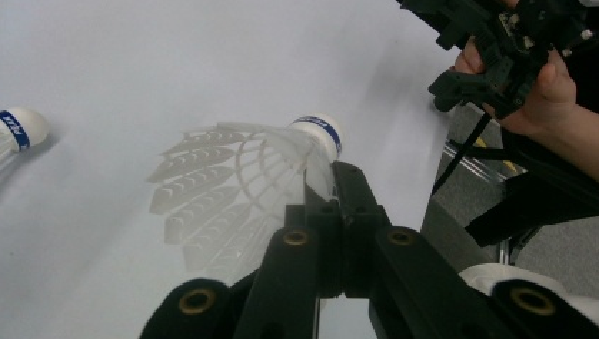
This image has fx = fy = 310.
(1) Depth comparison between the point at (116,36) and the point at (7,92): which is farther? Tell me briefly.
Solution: I'd go with the point at (116,36).
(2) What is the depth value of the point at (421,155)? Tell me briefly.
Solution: Depth: 0.346 meters.
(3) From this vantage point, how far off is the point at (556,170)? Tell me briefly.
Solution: It's roughly 0.376 meters from the lens.
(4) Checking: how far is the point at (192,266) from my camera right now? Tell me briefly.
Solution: Close to 0.213 meters.
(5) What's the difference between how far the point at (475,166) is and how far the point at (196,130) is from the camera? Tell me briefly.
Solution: About 1.199 meters.
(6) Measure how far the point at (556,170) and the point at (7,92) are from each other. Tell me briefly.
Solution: Somewhere around 0.547 meters.
